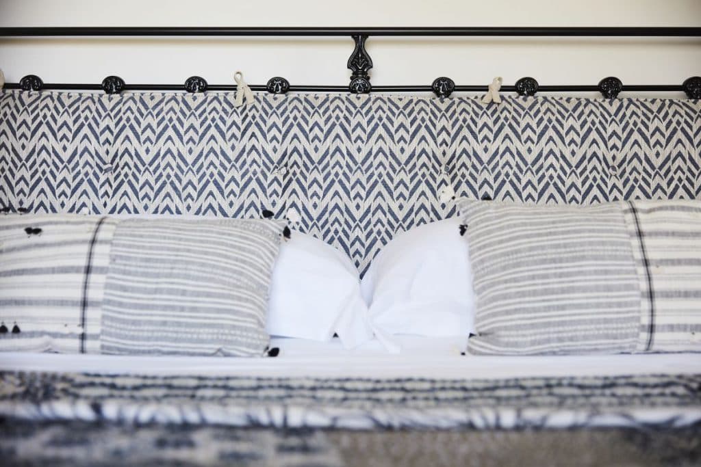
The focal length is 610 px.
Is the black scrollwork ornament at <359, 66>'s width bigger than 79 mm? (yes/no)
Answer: No.
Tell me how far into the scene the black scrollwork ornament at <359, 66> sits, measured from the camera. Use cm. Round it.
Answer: 152 cm, roughly.
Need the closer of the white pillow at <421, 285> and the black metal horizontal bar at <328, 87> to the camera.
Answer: The white pillow is closest.
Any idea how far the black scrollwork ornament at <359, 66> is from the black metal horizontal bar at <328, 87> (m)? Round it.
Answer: I'd say 0.09 m.
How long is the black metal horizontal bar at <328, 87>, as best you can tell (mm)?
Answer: Probably 1705 mm.
